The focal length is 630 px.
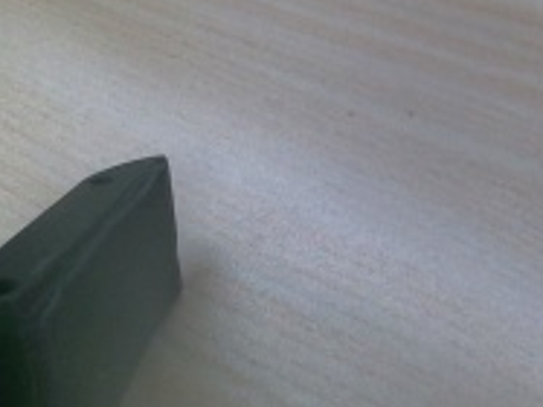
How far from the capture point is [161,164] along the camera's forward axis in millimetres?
89

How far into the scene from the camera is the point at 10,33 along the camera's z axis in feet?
0.439

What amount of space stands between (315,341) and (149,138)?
0.048 metres

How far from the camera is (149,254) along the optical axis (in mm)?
86

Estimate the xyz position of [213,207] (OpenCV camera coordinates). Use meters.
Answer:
(-0.009, 0.001, 0.111)

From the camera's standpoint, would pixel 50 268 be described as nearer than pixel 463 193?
Yes

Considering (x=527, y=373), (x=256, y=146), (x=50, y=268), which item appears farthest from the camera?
(x=256, y=146)

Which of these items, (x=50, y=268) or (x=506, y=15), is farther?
(x=506, y=15)

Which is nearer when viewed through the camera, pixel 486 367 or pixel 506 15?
pixel 486 367

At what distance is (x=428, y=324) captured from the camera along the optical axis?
97mm

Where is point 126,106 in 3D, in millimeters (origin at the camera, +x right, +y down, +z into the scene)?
(-26, -18, 122)

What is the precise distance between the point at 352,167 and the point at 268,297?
2.7 centimetres

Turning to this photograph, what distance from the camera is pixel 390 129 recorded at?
0.367ft

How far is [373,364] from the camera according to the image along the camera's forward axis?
96 millimetres

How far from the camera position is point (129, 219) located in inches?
3.11

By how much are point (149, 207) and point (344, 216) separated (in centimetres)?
3.5

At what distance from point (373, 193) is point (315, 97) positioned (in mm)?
22

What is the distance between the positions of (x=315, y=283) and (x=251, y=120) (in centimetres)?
3.3

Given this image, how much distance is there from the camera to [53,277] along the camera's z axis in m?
0.067

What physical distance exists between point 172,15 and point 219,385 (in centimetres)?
7.3

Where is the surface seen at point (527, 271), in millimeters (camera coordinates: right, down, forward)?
(41, 11, 98)

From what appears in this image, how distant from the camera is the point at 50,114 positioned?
124mm

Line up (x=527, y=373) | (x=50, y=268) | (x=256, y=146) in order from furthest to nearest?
(x=256, y=146) > (x=527, y=373) > (x=50, y=268)
